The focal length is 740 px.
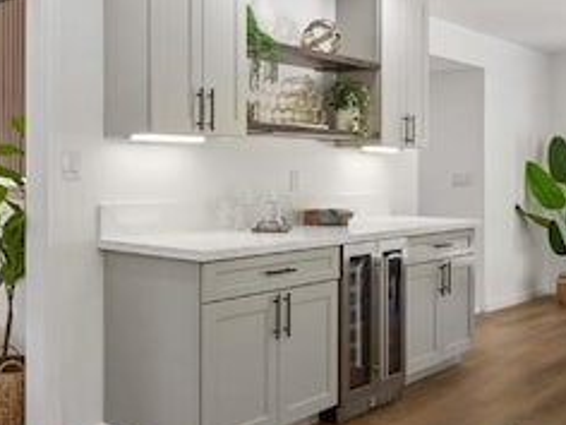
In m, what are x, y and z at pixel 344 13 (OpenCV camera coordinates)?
(0.40, -1.36, 5.06)

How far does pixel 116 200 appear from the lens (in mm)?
3556

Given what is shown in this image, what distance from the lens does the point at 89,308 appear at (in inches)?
136

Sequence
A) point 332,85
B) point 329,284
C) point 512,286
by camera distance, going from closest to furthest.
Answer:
point 329,284, point 332,85, point 512,286

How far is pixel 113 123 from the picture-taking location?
11.2 ft

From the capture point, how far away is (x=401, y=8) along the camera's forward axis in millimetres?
5092

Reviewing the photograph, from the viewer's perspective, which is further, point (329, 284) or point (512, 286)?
point (512, 286)

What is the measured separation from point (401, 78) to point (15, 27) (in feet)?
8.35

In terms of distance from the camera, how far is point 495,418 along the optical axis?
4105 mm

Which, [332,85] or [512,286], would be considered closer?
[332,85]

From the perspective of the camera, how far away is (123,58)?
11.1ft

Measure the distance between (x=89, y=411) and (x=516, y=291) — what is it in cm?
516

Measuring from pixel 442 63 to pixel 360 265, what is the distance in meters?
3.16

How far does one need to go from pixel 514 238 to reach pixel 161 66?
5093 millimetres

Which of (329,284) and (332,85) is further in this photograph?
(332,85)

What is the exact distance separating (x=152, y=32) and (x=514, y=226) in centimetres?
514

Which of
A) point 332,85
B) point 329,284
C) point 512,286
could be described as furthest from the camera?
point 512,286

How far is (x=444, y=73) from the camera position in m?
7.13

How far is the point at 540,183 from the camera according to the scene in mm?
7360

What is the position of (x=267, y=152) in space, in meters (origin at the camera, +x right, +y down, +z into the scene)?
(-0.11, -0.37, 4.54)

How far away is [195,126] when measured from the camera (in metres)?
3.52

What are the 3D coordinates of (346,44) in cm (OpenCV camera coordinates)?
(41, -114, 504)

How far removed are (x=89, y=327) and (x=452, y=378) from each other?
2452 mm
